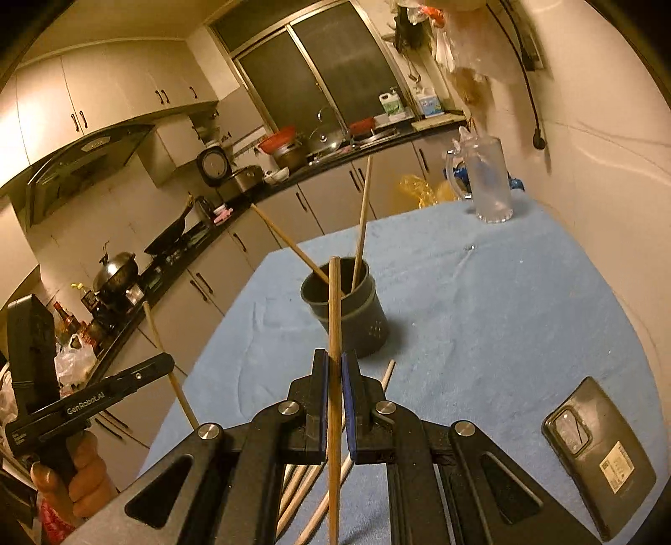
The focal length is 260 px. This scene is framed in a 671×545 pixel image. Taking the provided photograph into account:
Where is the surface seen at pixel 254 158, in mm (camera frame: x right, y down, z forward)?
(-652, -1114, 1915)

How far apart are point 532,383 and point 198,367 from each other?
522 millimetres

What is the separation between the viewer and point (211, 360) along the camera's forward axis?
437 mm

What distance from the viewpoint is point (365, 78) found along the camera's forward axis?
143.4cm

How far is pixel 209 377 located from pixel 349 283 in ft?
0.991

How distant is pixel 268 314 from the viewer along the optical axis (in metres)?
0.479

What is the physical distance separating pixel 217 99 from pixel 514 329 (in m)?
2.413

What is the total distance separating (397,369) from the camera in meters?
0.273

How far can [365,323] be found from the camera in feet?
0.917

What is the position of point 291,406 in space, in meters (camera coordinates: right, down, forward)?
(-0.013, 0.039, 0.079)

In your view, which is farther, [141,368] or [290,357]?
[290,357]

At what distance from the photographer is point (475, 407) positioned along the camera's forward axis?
0.641 feet

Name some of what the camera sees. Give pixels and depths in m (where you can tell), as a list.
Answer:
- dark grey utensil cup [350, 312]: 0.265 m
- black phone [598, 453]
- clear glass jug [489, 185]

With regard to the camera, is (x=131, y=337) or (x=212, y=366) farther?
(x=131, y=337)

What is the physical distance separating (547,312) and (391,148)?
50.54 inches

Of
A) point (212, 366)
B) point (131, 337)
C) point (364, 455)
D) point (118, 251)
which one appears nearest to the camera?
point (364, 455)

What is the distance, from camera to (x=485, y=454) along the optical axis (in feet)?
0.167

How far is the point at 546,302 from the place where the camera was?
0.758 feet
